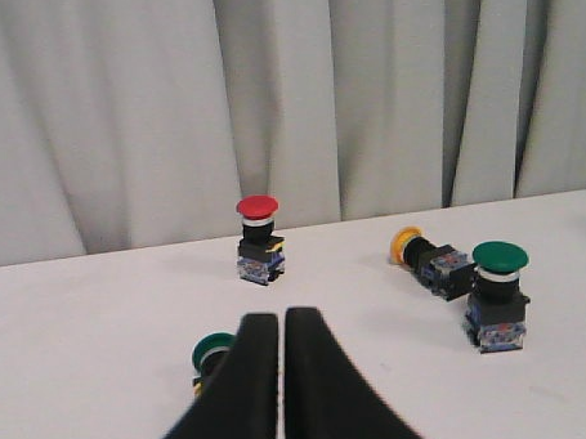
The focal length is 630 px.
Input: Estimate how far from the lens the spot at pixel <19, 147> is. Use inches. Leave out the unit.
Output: 23.5
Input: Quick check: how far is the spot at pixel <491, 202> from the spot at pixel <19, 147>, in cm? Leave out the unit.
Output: 49.9
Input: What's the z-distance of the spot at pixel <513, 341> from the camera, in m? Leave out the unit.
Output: 0.468
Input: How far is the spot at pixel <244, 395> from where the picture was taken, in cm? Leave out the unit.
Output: 8.6
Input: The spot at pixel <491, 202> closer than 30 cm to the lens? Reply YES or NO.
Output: NO
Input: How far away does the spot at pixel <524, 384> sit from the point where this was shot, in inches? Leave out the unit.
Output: 17.2
